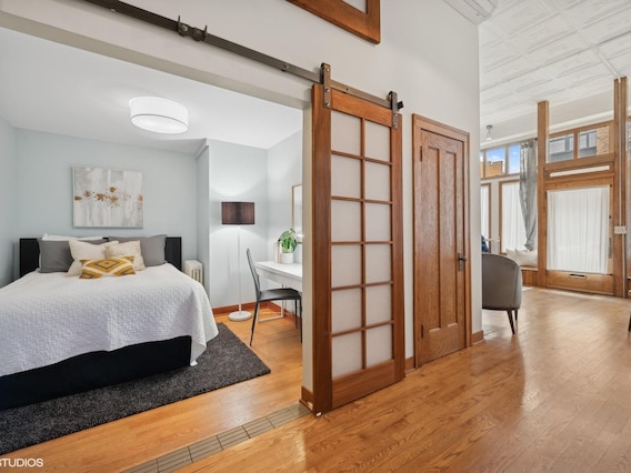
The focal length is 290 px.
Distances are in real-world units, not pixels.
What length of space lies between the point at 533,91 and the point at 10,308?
24.4 ft

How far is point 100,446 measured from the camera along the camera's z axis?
1.59m

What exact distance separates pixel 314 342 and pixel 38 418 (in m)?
1.88

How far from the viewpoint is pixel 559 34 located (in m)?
3.62

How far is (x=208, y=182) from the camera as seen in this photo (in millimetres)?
4202

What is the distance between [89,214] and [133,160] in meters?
1.02

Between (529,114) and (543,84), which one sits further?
(529,114)

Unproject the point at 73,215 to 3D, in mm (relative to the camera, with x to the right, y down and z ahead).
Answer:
(-3413, -291, 3923)

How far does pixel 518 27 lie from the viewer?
3.44m

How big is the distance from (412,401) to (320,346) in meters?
0.79

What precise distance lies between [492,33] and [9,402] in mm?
5809

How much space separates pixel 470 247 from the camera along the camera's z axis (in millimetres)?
3008

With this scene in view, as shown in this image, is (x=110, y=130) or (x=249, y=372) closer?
(x=249, y=372)

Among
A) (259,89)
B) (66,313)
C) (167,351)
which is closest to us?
(259,89)

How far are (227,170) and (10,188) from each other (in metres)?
2.62

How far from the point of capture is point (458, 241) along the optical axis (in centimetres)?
286

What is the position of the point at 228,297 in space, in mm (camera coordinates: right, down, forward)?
(-1370, 942, 4422)

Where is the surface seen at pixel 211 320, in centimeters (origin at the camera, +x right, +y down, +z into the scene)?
(-98, 78, 265)

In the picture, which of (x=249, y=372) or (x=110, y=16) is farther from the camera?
(x=249, y=372)

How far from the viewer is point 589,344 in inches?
118

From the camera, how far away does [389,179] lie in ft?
7.46

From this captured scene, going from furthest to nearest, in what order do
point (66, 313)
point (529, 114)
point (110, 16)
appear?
point (529, 114) → point (66, 313) → point (110, 16)

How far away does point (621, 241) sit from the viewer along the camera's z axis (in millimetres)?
5016
